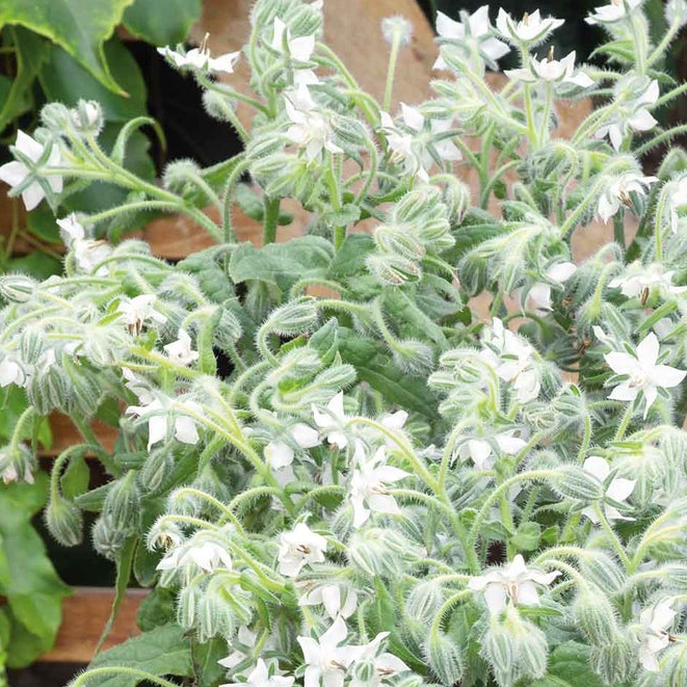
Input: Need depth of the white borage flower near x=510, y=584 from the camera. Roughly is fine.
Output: Around 29 inches.
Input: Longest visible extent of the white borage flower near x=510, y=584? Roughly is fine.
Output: Around 1 inch.
